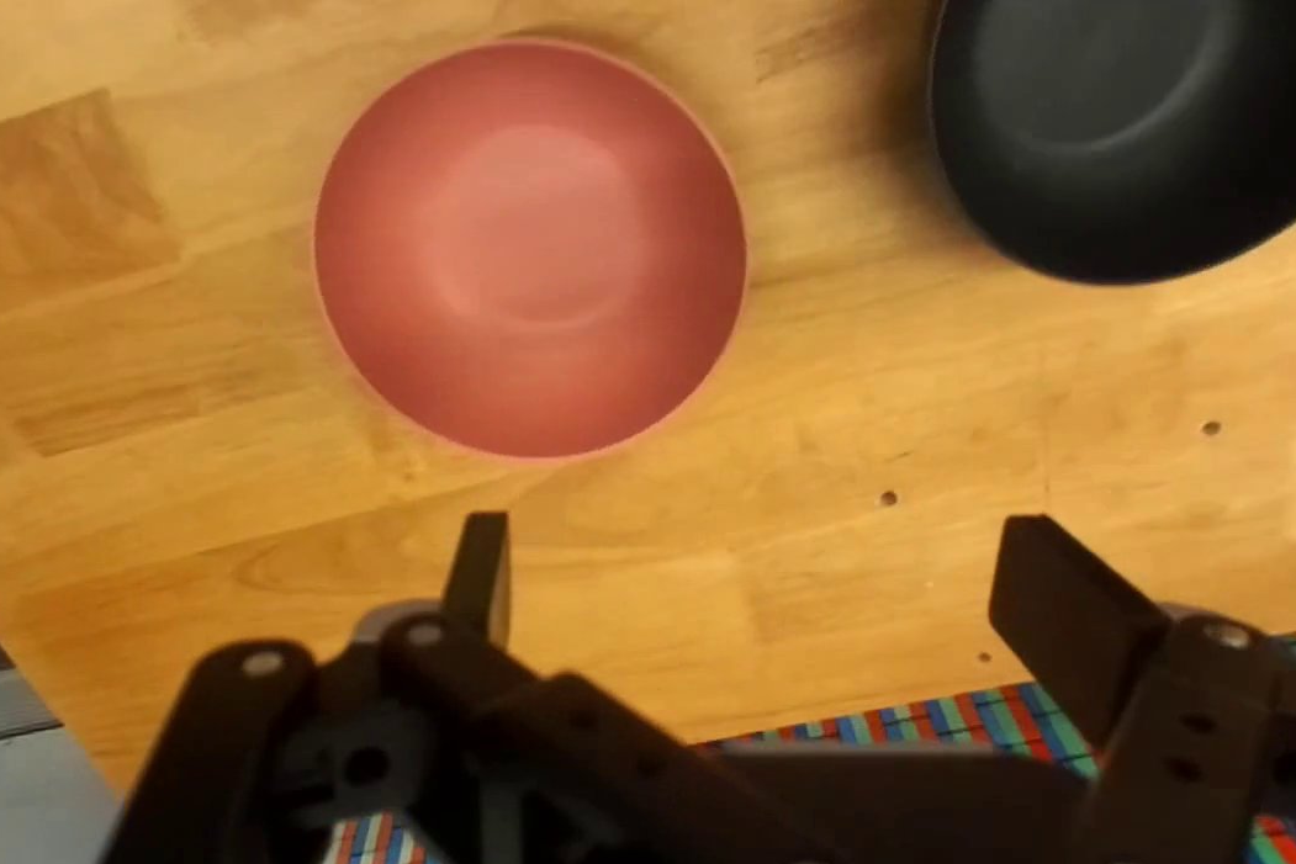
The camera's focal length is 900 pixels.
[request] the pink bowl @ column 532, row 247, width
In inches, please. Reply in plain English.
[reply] The real-world width of the pink bowl @ column 532, row 247 is close to 7 in.
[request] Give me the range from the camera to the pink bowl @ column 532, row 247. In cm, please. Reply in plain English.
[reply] Seen from the camera, the pink bowl @ column 532, row 247 lies at a depth of 42 cm.
